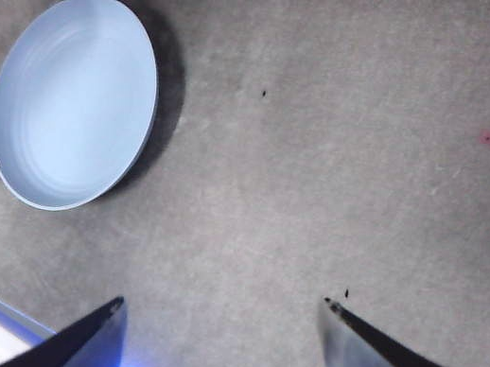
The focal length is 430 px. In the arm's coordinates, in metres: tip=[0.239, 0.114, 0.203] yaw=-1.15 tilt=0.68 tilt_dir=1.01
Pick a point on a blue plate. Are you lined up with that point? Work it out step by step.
Blue plate: at (72, 105)
Spot straight below the gripper: (341, 314)
Gap right in the picture: about -0.246 m
Gap up in the picture: about 0.194 m
Picture right, in the arm's axes = (cos(yaw), sin(yaw)) = (cos(-1.15), sin(-1.15)) = (0.408, -0.913)
Picture up, in the arm's axes = (-sin(yaw), cos(yaw)) = (0.913, 0.408)
Move = gap right * picture right + gap up * picture up = -0.246 * (0.408, -0.913) + 0.194 * (0.913, 0.408) = (0.077, 0.304) m
New position = tip + move = (0.239, 0.114) + (0.077, 0.304) = (0.316, 0.418) m
Distance to move = sqrt(0.077^2 + 0.304^2) = 0.314 m
Lined up (within 0.02 m)? 0.314 >= 0.02, so no
